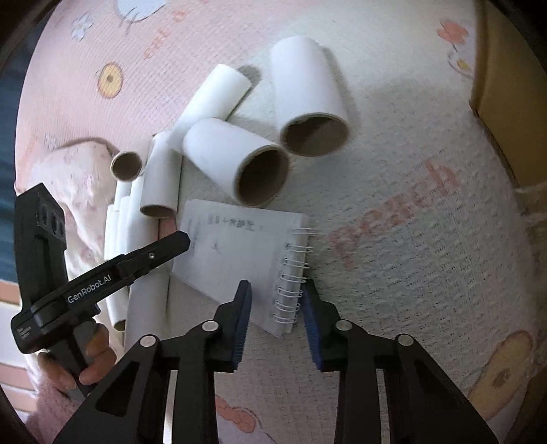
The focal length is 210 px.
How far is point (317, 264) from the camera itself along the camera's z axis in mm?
113

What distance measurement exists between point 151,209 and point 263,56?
0.684 ft

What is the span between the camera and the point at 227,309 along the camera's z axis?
84 mm

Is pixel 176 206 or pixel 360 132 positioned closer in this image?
pixel 360 132

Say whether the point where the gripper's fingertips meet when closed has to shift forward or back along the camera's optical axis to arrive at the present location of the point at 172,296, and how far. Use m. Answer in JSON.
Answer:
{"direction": "forward", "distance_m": 0.054}

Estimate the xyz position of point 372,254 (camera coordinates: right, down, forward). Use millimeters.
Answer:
(49, 12, 96)

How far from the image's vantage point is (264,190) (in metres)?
0.137

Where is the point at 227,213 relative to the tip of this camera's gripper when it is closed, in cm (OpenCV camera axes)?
(-3.1, -4.7, 0.8)

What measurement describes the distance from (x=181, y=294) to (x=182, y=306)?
0.011 m

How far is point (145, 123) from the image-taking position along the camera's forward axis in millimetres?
268

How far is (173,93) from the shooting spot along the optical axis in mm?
230

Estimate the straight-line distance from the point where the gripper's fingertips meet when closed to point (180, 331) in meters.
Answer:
0.115

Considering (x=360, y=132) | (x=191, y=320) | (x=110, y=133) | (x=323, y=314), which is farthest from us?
(x=110, y=133)

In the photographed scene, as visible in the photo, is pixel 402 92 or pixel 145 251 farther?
pixel 145 251

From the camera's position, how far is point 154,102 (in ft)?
0.790

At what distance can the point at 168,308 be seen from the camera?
18.5 centimetres

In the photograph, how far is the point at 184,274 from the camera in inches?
6.49

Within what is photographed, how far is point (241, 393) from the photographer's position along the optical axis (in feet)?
0.407

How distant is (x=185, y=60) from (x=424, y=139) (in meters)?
0.285

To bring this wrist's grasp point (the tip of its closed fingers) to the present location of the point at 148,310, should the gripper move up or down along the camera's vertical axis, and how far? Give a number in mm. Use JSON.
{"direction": "down", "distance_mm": 40}

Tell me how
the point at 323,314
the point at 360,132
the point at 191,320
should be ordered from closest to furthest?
the point at 323,314 < the point at 360,132 < the point at 191,320

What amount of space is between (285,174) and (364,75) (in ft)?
0.309

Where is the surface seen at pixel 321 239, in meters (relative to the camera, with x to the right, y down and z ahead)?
(0.026, 0.006, 0.113)

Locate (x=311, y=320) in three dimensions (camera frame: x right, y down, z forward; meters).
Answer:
(0.015, 0.036, 0.076)

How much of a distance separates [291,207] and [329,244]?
3.3 cm

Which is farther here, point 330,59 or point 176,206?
point 176,206

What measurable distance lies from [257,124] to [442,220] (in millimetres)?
153
